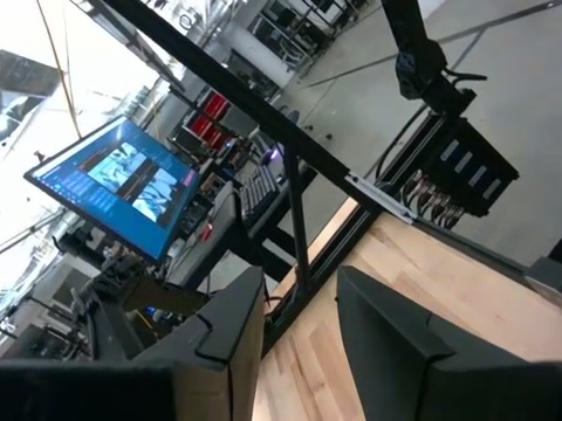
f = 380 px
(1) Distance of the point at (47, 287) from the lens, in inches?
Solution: It's about 175.9 in away.
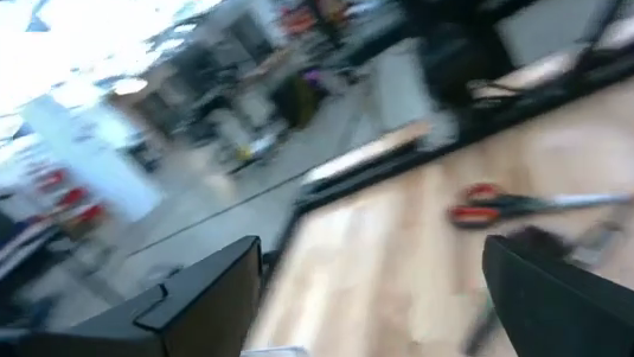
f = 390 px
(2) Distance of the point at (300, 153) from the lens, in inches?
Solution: It's about 167.2 in away.
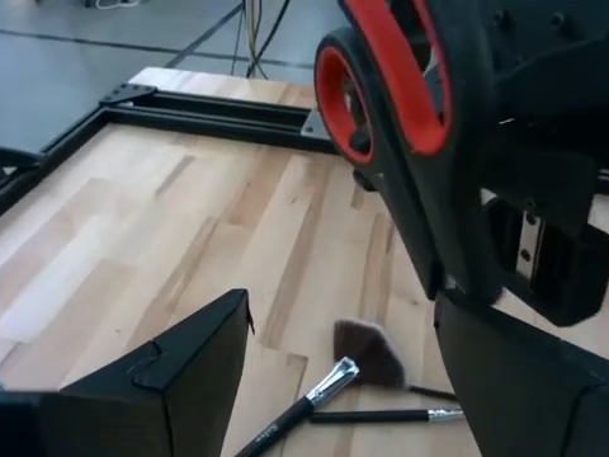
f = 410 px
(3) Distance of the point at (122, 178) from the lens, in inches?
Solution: It's about 19.3 in away.
